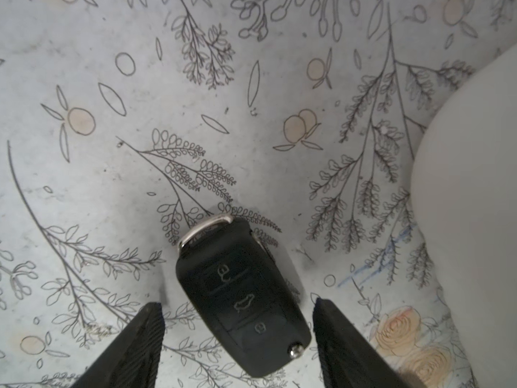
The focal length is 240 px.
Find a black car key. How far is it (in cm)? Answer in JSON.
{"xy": [228, 275], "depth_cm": 8.4}
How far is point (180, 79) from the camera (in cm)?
8.0
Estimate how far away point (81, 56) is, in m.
0.07
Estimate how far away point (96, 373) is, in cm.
6.1
